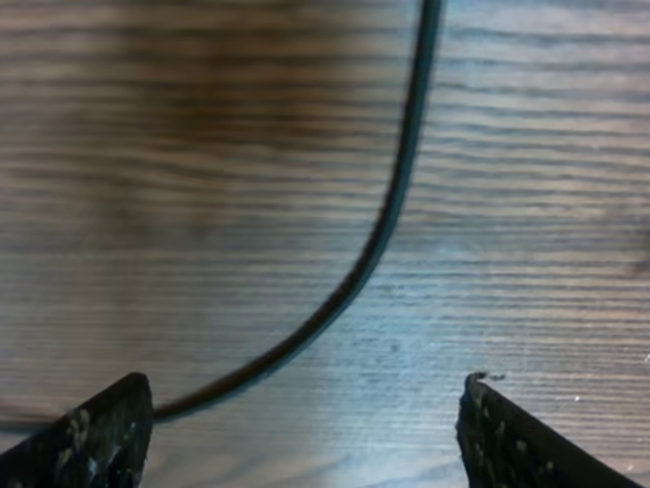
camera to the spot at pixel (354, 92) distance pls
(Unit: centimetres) 10.4 cm
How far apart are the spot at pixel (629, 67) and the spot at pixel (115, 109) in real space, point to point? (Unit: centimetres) 12.1 cm
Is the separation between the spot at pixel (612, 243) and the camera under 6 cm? No
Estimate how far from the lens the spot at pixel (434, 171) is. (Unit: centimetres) 11.2 cm
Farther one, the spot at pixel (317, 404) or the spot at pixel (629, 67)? The spot at pixel (317, 404)
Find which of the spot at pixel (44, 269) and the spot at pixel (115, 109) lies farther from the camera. The spot at pixel (44, 269)
